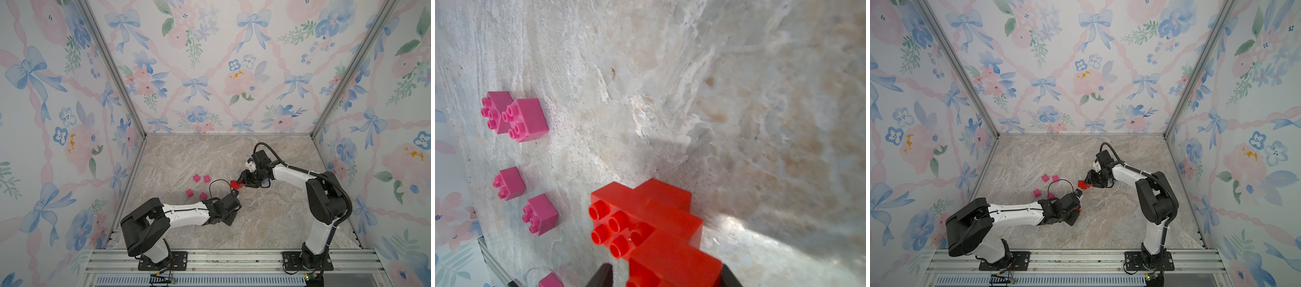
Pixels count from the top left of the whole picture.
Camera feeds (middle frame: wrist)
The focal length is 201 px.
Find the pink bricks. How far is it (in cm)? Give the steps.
Position in the image: (540, 213)
Edges: (529, 199), (549, 230)
Span in pixels = √((549 − 529)² + (230 − 199)²) = 37 px
Physical span ≈ 4.2 cm
Distance from the camera = focal length × physical span / span in pixels = 201 × 4.2 / 37 = 22.8 cm
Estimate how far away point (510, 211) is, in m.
0.33
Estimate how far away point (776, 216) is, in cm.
9.9
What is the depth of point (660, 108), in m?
0.12
